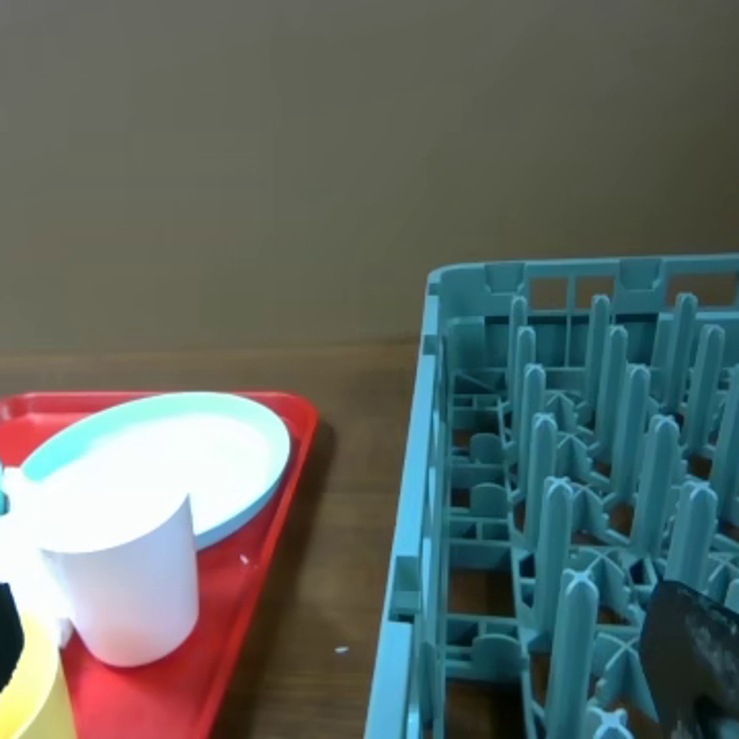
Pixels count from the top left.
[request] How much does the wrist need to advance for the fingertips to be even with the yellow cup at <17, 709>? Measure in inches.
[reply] 2.9 in.
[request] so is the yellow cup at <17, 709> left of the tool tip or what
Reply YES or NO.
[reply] YES.
